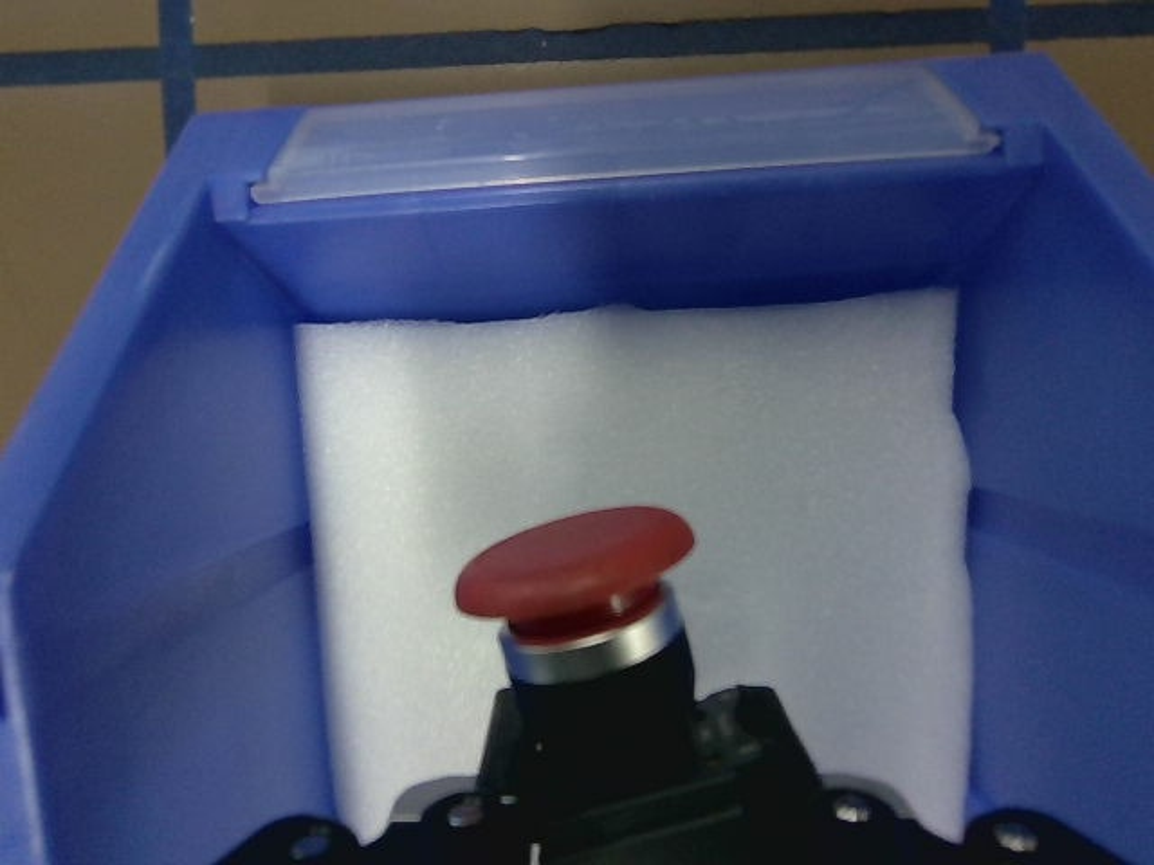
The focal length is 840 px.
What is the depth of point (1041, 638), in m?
0.203
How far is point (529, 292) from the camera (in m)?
0.213
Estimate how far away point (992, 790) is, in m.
0.227
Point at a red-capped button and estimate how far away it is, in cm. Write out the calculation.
Position in the image: (579, 575)
Endpoints: (459, 605), (692, 547)
Size in pixels = sqrt((692 - 459)**2 + (605 - 547)**2) = 240 px
Actual size ~ 4.2 cm
Depth = focal length * actual size / size in pixels = 840 * 4.2 / 240 = 14.7 cm
